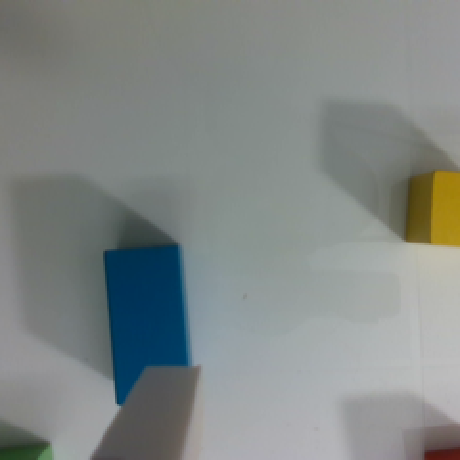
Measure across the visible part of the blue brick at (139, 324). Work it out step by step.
Actual span ≈ 2.9 cm
Edge pixels: (112, 327), (186, 321)
Span in the image = √((186 − 112)² + (327 − 321)²) = 74 px
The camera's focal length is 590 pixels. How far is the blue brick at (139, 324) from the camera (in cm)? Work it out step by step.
Distance from the camera = focal length × actual span / span in the image = 590 × 2.9 / 74 = 23.1 cm
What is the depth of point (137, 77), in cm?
25.1
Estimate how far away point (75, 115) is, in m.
0.252
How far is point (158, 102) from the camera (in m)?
0.251
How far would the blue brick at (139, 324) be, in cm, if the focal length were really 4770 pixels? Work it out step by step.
Distance from the camera = focal length × actual span / span in the image = 4770 × 2.9 / 74 = 186.9 cm
